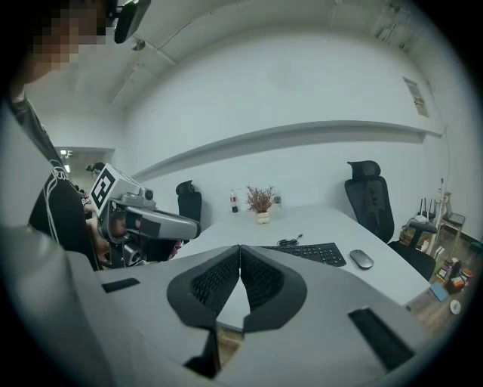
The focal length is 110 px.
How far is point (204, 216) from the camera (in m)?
1.367
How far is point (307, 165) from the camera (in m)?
0.960
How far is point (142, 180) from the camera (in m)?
1.729
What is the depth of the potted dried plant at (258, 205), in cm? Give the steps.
Real span ≈ 16.2 cm
Endpoints: (248, 205), (272, 205)
Span in the image = 272 − 248 = 24 px
Depth = focal length × real span ÷ span in the image = 110 × 16.2 ÷ 24 = 74.2 cm
